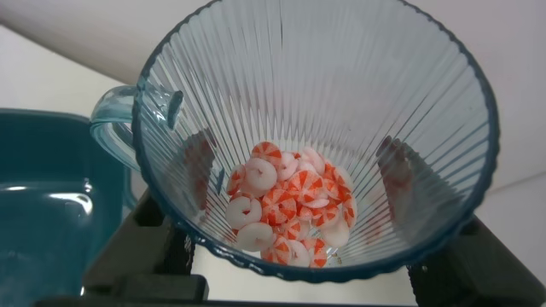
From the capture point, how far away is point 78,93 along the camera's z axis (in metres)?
0.357

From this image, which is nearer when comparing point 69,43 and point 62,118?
point 62,118

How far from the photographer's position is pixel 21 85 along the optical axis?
0.339m

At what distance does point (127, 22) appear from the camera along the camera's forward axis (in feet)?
1.162

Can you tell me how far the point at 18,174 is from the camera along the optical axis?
280 mm

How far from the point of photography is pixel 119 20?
0.354m

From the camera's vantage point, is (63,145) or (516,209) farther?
(516,209)

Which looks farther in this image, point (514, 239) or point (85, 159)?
point (514, 239)

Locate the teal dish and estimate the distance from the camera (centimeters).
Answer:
[43, 205], 28.2 centimeters

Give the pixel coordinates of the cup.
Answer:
(316, 102)

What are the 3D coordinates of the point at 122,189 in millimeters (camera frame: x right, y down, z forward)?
(-126, 28, 234)

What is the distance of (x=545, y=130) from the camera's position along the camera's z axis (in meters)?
0.342

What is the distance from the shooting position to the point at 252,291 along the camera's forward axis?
11.87 inches

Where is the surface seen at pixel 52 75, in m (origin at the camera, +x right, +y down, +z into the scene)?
(-0.286, -0.106, 0.358)

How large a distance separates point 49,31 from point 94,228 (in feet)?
1.037

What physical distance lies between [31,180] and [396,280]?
0.438m

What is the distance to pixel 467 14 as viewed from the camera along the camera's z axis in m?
0.282

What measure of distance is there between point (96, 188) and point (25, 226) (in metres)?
0.070

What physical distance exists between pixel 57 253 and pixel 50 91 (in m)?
0.207
